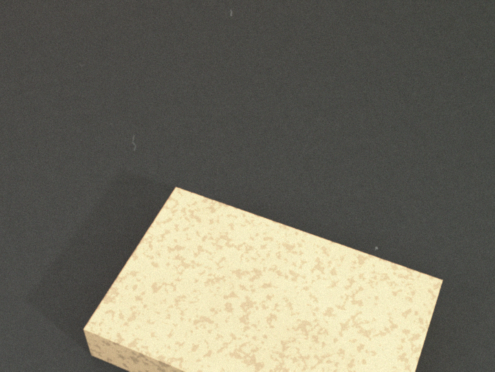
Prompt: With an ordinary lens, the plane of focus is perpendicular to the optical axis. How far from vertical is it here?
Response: 50°.

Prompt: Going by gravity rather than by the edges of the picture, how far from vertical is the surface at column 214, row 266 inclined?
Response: 90°.

